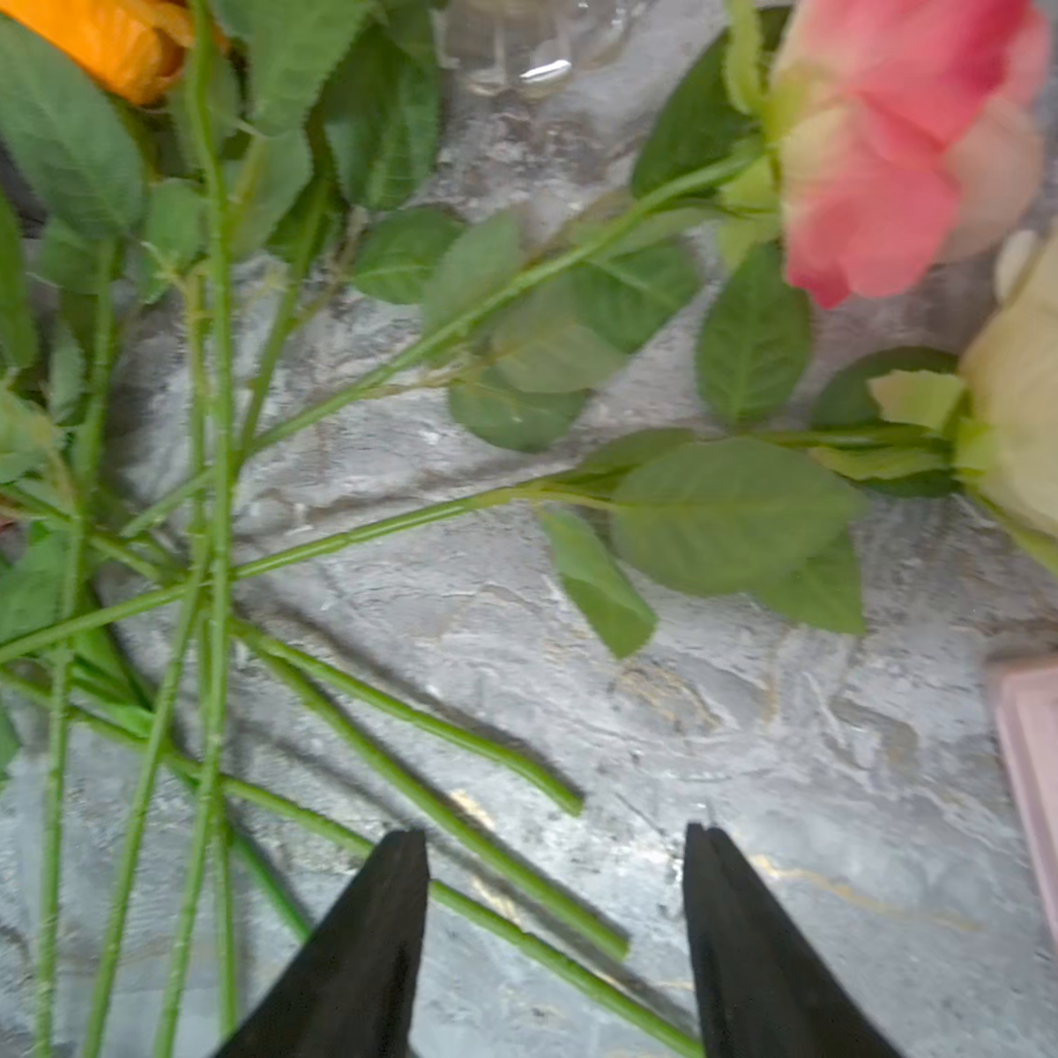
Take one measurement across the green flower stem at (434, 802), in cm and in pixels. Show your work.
True size ≈ 15.8 cm
Endpoints: (264, 663), (623, 957)
Size in the image = √((623 − 264)² + (957 − 663)²) = 464 px
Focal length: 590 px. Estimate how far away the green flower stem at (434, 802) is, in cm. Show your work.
Distance from the camera = focal length × true size ÷ size in the image = 590 × 15.8 ÷ 464 = 20.1 cm
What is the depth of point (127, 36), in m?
0.188
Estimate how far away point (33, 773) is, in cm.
25.5
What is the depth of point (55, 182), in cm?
20.0
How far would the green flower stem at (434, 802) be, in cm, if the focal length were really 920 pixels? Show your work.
Distance from the camera = focal length × true size ÷ size in the image = 920 × 15.8 ÷ 464 = 31.3 cm
